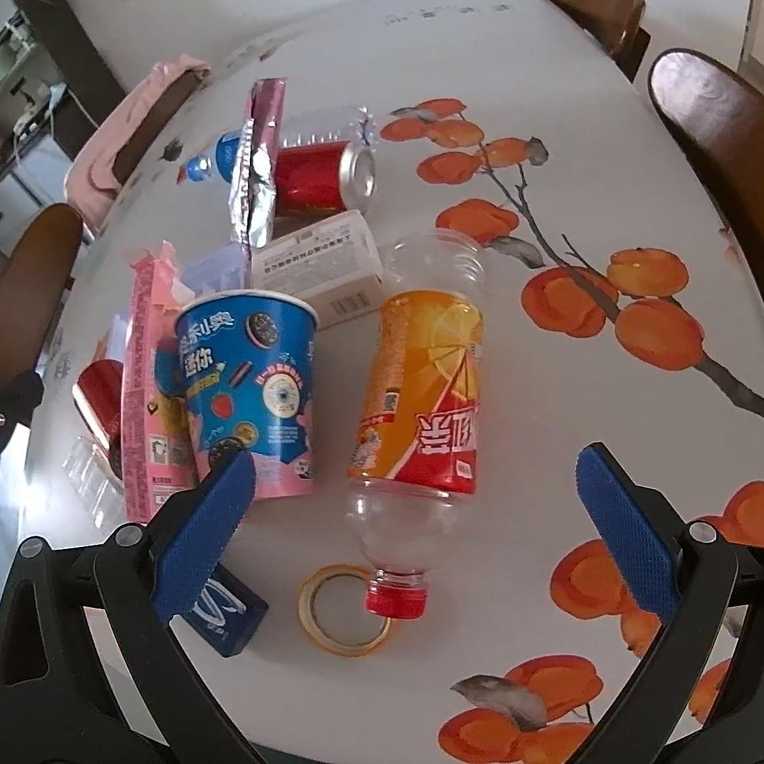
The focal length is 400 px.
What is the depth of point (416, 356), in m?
0.195
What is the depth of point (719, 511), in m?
0.174
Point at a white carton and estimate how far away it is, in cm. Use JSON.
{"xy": [328, 265], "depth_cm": 26.0}
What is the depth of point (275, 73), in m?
0.566
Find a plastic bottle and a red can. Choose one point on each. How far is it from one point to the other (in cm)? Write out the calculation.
Plastic bottle: pixel (411, 469), depth ~ 17.2 cm
Red can: pixel (320, 179), depth ~ 29.3 cm
Offset in the image plane ~ 19.7 cm
Depth offset = 29.3 - 17.2 = 12.1 cm
Total distance = sqrt(offset in the image plane**2 + depth offset**2) = sqrt(19.7**2 + 12.1**2) = 23.1 cm
